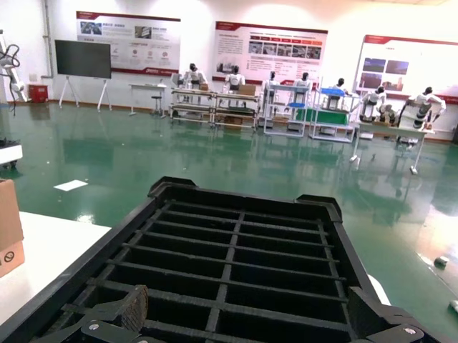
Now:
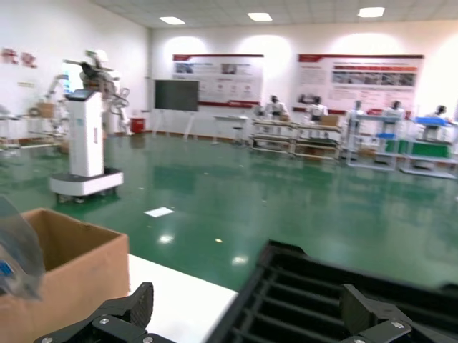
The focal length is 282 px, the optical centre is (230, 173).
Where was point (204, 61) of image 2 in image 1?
[114, 22]
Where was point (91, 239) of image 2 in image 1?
out of view
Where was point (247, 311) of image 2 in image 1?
[137, 231]
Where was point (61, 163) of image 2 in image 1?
out of view
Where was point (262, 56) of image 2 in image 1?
[179, 20]
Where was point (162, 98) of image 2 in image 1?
[66, 62]
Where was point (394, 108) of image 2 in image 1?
[303, 79]
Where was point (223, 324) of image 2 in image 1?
[109, 237]
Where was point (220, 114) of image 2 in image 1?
[137, 82]
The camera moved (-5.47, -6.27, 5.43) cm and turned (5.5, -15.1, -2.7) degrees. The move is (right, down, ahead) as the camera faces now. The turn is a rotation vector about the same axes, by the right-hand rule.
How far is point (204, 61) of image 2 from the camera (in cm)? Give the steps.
In image 1: (114, 22)
Lens distortion: small
Corrected for the turn = (114, 22) rotated by (-5.5, 15.1, 2.7) degrees = (203, 60)
Disparity in x = 203 − 204 = -1 px, too small to triangulate
Estimated depth ≈ 702.8 cm
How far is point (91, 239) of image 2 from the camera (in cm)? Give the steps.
In image 1: out of view, so can't triangulate
Estimated depth ≈ 52.9 cm
